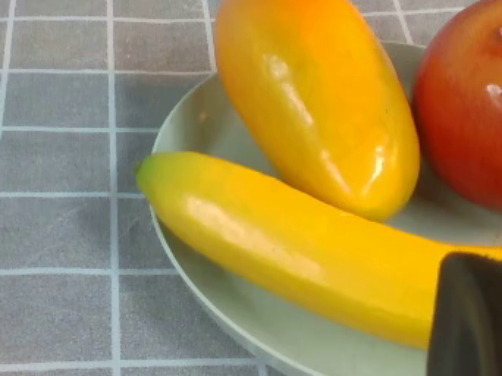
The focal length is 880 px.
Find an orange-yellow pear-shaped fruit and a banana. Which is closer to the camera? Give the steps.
Orange-yellow pear-shaped fruit: pixel (308, 75), depth ≈ 32.8 cm
Banana: pixel (357, 272), depth ≈ 29.3 cm
Comparison: 29.3 < 32.8
Answer: banana
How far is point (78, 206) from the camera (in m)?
0.367
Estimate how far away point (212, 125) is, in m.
0.382
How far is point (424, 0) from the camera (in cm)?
47.9
